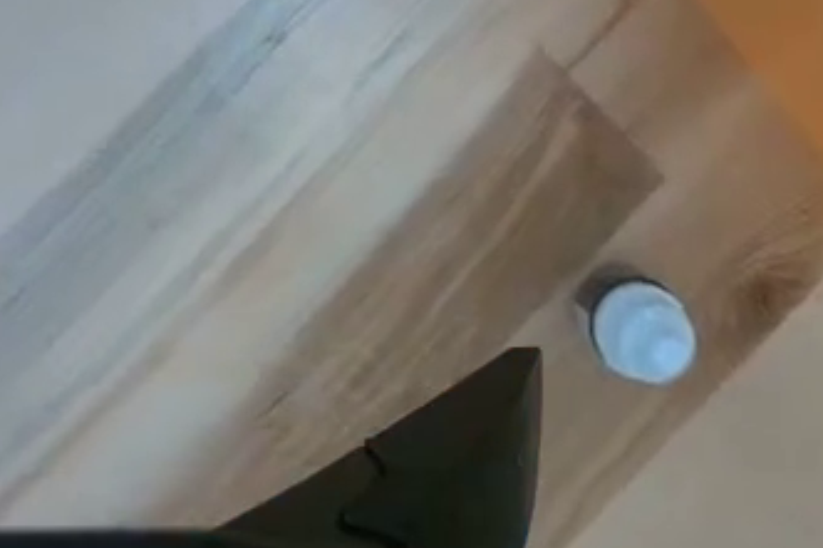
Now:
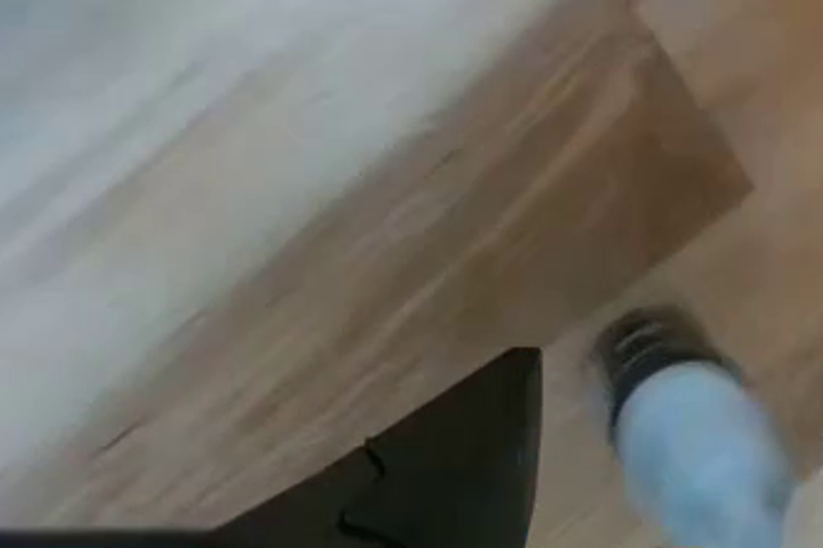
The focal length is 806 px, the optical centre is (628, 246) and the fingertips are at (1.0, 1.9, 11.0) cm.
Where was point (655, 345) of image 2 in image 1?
[617, 289]
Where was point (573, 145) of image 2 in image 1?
[541, 168]
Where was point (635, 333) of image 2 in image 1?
[604, 284]
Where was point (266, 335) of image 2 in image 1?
[360, 322]
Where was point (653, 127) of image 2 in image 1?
[592, 149]
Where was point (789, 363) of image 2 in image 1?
[708, 288]
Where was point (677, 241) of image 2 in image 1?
[621, 219]
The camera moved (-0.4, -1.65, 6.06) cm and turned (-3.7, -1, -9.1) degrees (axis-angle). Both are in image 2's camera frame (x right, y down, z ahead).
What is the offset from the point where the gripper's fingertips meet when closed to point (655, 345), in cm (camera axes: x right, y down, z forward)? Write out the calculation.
Match in image 1: (617, 289)
Lens distortion: small
With the camera's turn undone = (617, 289) rotated by (3.7, 1, 9.1) degrees = (628, 236)
Disparity in y = 236 − 345 = -109 px
Pixels from centre = 236 − 246 = -10 px
Depth = (focal length × move down − pixels from centre × move ahead) / disparity = (806 × (-1.65) − (-10) × 6.06) / (-109) = (-1329.9 − (-60.6)) / (-109) = -1269.3 / (-109) = 11.6 cm
Right of the camera = (x − centre x) × depth / focal length = (655 − 628) × 11.6 / 806 = 0.4 cm
Down from the camera = (y − centre y) × depth / focal length = (345 − 246) × 11.6 / 806 = 1.4 cm
From the fingertips = (right, down, depth) − fingertips = (0.4, 1.4, 11.6) − (1.0, 1.9, 11.0) = (-0.6, -0.5, 0.6) cm
Is that point where the fingertips would close? maybe
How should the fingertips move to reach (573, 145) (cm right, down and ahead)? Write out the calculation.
Match in image 1: (541, 168)
Lens distortion: small
With the camera's turn undone = (541, 168) rotated by (3.7, 1, 9.1) degrees = (572, 104)
Disparity in y = 104 − 145 = -41 px
Pixels from centre = 104 − 246 = -142 px
Depth = (focal length × move down − pixels from centre × move ahead) / disparity = (806 × (-1.65) − (-142) × 6.06) / (-41) = (-1329.9 − (-860.52)) / (-41) = -469.38 / (-41) = 11.4 cm
Right of the camera = (x − centre x) × depth / focal length = (573 − 628) × 11.4 / 806 = -0.8 cm
Down from the camera = (y − centre y) × depth / focal length = (145 − 246) × 11.4 / 806 = -1.4 cm
From the fingertips = (right, down, depth) − fingertips = (-0.8, -1.4, 11.4) − (1.0, 1.9, 11.0) = (-1.8, -3.3, 0.4) cm
Is that point where the fingertips would close? no
